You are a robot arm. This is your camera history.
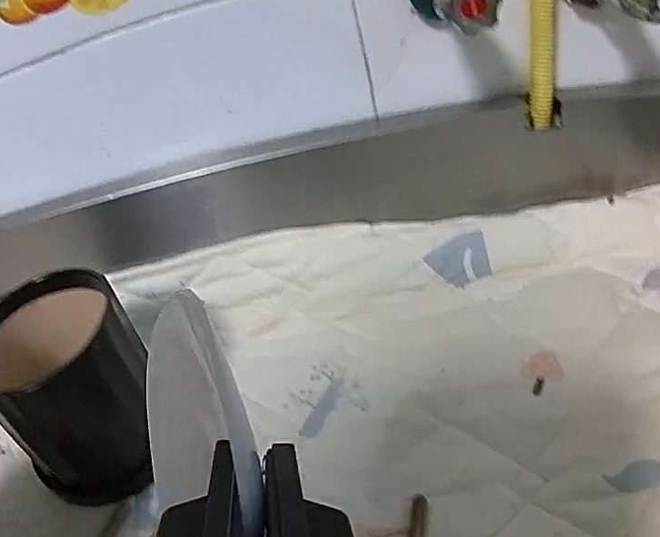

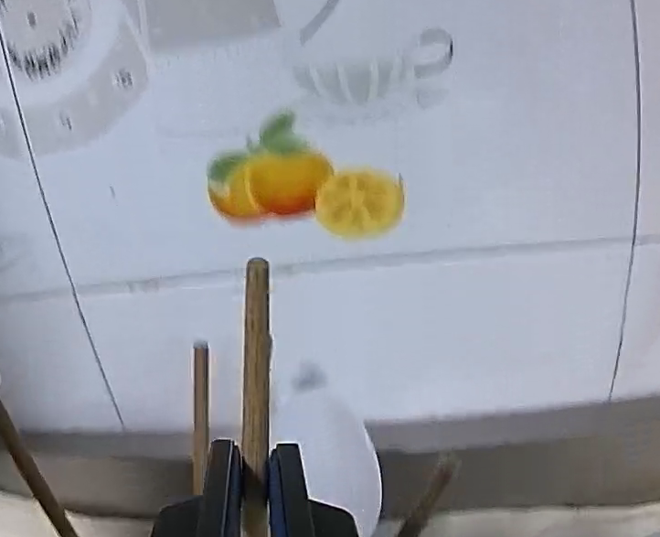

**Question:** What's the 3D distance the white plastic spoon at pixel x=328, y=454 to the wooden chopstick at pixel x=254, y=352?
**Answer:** About 11.6 centimeters.

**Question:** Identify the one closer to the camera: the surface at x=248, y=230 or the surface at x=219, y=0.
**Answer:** The surface at x=219, y=0.

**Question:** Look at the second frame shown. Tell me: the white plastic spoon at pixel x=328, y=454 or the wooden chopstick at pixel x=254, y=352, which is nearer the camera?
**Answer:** The wooden chopstick.

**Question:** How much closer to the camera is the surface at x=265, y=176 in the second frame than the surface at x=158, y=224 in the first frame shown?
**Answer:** 11.3 centimeters.

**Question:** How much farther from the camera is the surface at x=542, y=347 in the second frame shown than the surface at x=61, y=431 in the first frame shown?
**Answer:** 4.9 centimeters.

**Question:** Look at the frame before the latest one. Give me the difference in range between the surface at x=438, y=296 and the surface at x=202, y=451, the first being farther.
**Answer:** About 25.8 centimeters.

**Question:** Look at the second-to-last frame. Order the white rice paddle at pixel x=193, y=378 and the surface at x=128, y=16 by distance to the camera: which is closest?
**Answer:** The white rice paddle at pixel x=193, y=378.

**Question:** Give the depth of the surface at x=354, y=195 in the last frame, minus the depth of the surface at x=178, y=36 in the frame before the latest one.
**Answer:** -5.6 centimeters.

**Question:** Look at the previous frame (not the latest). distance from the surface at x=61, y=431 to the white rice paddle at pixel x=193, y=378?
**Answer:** About 18.1 centimeters.

